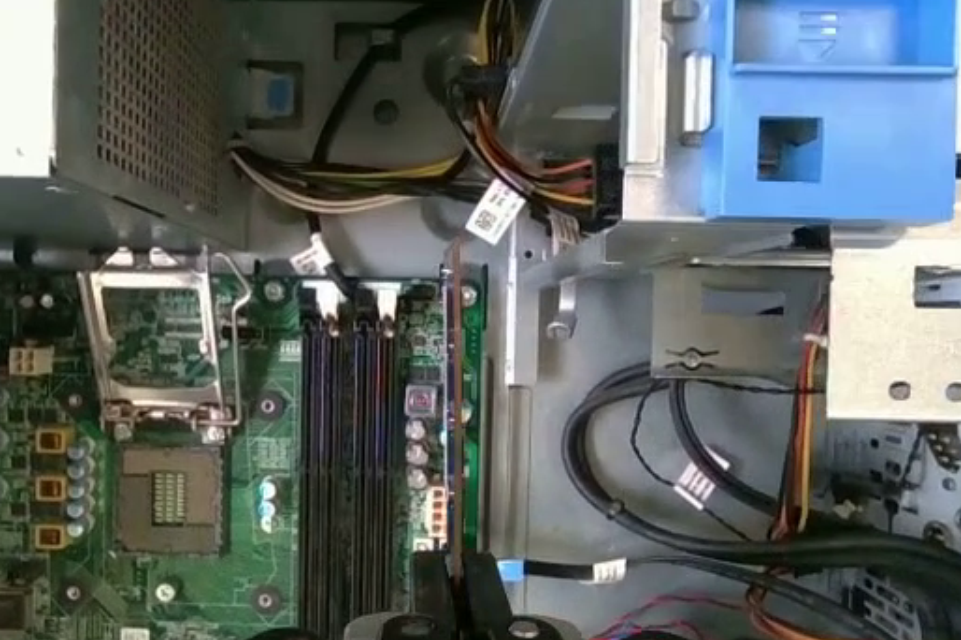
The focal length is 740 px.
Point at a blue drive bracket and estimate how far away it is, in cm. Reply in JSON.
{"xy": [832, 40], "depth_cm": 12.8}
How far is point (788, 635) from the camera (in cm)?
24.6
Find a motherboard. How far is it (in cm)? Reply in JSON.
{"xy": [62, 552], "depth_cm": 28.6}
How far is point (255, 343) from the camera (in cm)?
28.0
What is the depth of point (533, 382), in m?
0.28
